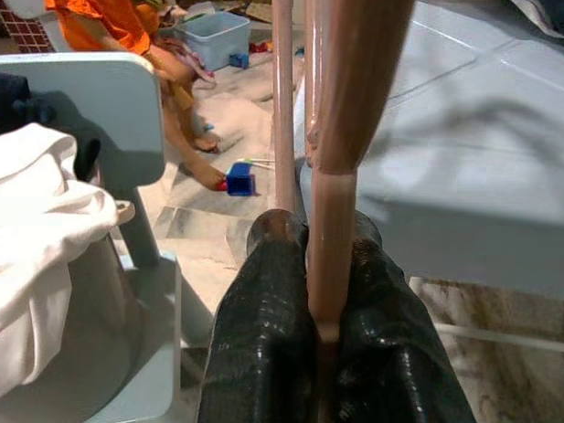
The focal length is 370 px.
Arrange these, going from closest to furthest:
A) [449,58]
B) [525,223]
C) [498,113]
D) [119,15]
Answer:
[525,223]
[498,113]
[449,58]
[119,15]

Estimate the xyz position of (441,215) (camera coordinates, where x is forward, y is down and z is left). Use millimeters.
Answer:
(127, 1, -55)

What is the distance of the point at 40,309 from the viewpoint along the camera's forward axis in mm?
248

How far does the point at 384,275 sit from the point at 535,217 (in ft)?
0.29

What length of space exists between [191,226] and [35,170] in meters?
0.75

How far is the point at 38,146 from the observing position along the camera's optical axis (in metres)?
0.33

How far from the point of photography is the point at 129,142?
48.7 cm

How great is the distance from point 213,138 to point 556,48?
3.889 ft

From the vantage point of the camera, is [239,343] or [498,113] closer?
[239,343]

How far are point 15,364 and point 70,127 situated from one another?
0.31 m

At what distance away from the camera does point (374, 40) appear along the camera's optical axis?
0.165ft

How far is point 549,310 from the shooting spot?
2.943ft

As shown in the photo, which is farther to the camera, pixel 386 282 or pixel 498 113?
pixel 498 113

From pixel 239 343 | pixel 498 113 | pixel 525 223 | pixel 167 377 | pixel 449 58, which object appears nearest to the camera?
pixel 239 343

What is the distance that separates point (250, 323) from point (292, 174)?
0.06 m

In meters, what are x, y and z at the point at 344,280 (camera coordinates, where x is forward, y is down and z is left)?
(0.060, 0.011, -0.010)

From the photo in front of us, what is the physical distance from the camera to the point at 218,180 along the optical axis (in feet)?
3.78

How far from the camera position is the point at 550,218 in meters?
0.12

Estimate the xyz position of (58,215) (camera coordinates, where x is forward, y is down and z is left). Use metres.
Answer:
(0.290, 0.003, 0.176)

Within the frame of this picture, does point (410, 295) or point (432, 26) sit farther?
point (432, 26)

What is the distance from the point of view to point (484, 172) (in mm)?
134

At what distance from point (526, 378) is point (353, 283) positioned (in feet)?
3.22

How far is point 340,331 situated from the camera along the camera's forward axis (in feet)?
0.20
